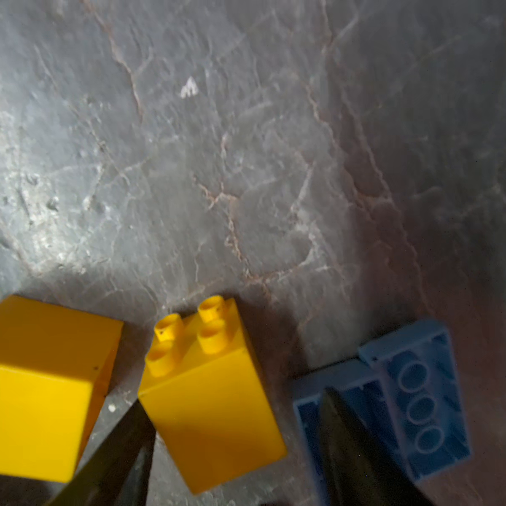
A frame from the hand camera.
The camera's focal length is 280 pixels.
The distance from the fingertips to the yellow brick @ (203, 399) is 1.9 cm.
